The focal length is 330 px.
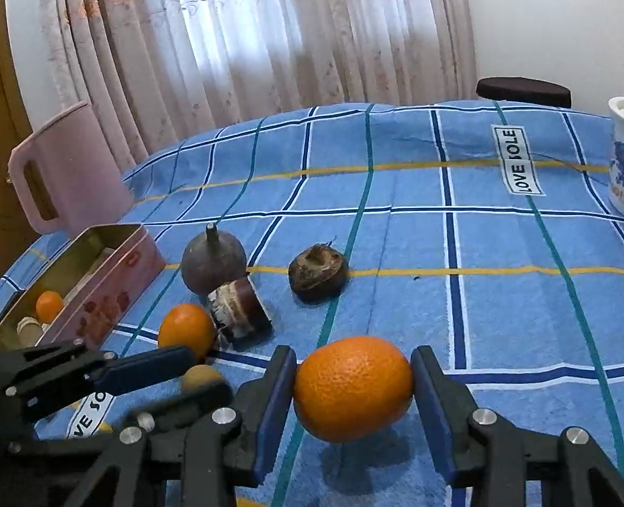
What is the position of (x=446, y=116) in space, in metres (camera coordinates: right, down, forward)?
(0.139, -0.150, 0.304)

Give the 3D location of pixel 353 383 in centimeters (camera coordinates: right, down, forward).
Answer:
(1.2, 4.1, 9.6)

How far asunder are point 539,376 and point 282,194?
0.966 ft

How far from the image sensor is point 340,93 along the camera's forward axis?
4.325 ft

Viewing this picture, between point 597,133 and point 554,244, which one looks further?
point 597,133

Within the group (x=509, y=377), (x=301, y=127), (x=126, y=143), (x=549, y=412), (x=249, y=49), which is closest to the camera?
(x=549, y=412)

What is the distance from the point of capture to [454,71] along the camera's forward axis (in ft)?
5.813

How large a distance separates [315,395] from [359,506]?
0.191ft

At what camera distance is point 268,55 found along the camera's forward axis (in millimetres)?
1115

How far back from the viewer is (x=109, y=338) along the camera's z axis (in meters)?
0.233

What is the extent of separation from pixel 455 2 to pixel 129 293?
2417mm

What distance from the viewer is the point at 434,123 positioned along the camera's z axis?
0.307 metres

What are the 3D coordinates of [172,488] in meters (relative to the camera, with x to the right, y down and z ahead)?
(-0.076, 0.116, 0.121)

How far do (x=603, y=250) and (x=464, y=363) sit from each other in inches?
5.95

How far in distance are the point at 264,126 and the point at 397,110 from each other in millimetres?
180

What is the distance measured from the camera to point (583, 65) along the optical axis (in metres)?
1.280

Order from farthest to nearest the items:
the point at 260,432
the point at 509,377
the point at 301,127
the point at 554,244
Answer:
the point at 301,127, the point at 554,244, the point at 509,377, the point at 260,432

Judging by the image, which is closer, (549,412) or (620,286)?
(549,412)

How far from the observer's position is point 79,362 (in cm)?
12.7

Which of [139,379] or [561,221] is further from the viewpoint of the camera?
[561,221]

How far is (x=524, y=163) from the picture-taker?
10.34 inches

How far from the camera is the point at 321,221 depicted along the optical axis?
11.13 inches

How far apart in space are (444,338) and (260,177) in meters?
0.302
